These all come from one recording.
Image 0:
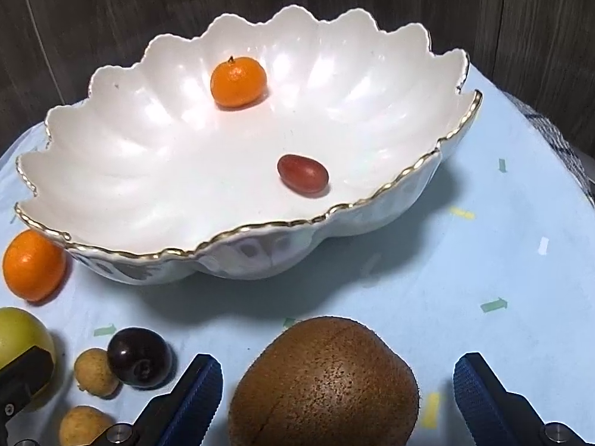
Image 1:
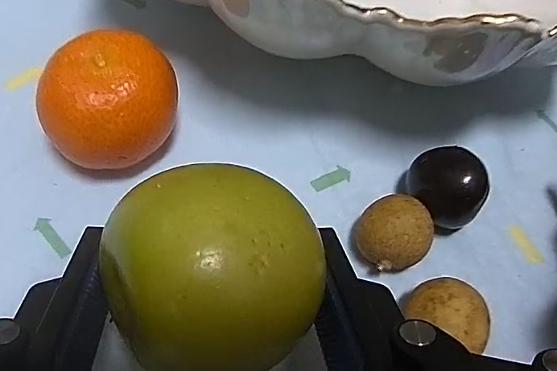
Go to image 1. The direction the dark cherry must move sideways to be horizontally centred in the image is left.
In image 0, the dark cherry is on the left.
